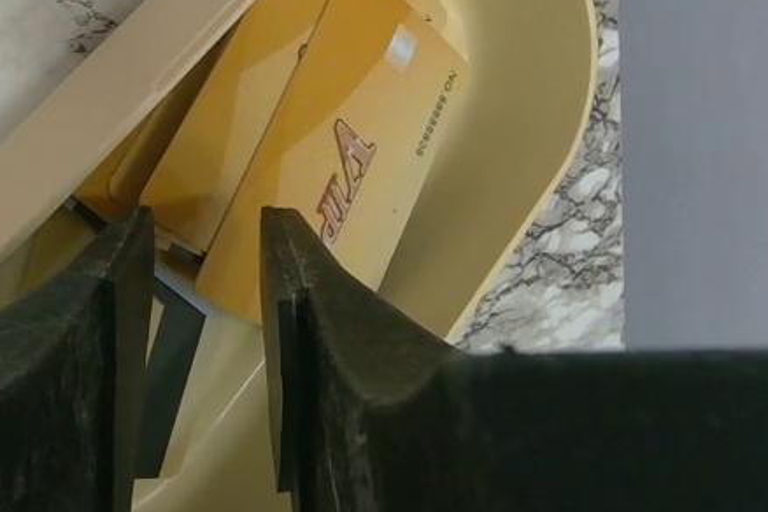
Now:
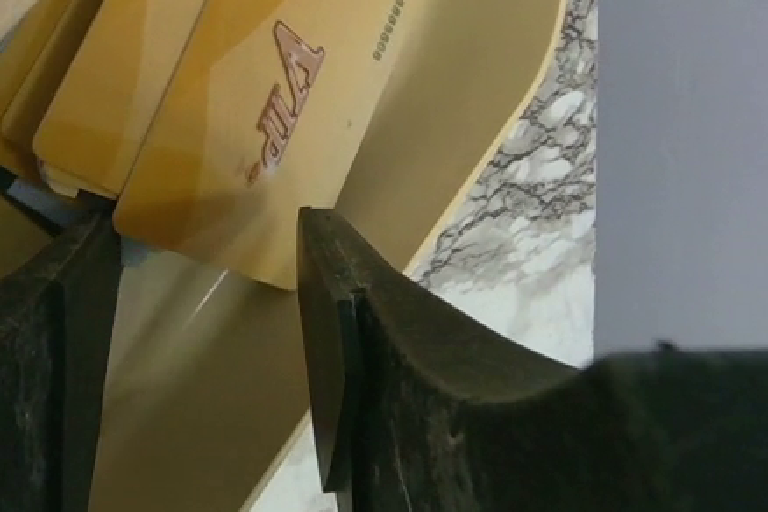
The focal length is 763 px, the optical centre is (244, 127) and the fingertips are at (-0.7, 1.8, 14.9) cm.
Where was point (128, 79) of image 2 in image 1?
[217, 159]
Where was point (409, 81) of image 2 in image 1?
[447, 173]
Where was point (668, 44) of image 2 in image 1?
[688, 128]
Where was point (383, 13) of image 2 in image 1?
[425, 115]
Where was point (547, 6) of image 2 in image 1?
[575, 95]
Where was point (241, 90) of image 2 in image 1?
[305, 177]
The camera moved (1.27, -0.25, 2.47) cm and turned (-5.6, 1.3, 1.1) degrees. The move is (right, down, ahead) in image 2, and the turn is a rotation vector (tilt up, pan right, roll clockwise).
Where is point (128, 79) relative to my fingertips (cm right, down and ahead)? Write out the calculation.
Match in image 1: (217, 159)
Lens distortion: small
Without the rotation = (217, 159) rotated by (5.6, -1.3, -1.1) degrees = (200, 85)
Parallax in x = 200 - 128 = 72 px
Pixels from centre = 200 - 244 = -44 px
Depth = (focal length × move right - pixels from centre × move ahead) / parallax = (763 × 1.27 - (-44) × 2.47) / 72 = (969.01 - (-108.68)) / 72 = 1077.69 / 72 = 15.0 cm
Right of the camera = (x - centre x) × depth / focal length = (128 - 244) × 15.0 / 763 = -2.3 cm
Down from the camera = (y - centre y) × depth / focal length = (79 - 127) × 15.0 / 763 = -0.9 cm
From the fingertips = (right, down, depth) - fingertips = (-2.3, -0.9, 15.0) - (-0.7, 1.8, 14.9) = (-1.6, -2.7, 0.1) cm
Is that point where the fingertips would close? no
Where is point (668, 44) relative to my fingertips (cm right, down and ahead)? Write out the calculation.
Match in image 1: (688, 128)
Lens distortion: small
Without the rotation = (688, 128) rotated by (5.6, -1.3, -1.1) degrees = (667, 45)
Parallax in x = 667 - 668 = -1 px, too small to triangulate
Depth ≈ 28.5 cm
Right of the camera ≈ 16.0 cm
Down from the camera ≈ -3.1 cm
From the fingertips = (right, down, depth) - fingertips = (16.0, -3.1, 28.5) - (-0.7, 1.8, 14.9) = (16.7, -4.9, 13.6) cm
Is that point where the fingertips would close? no
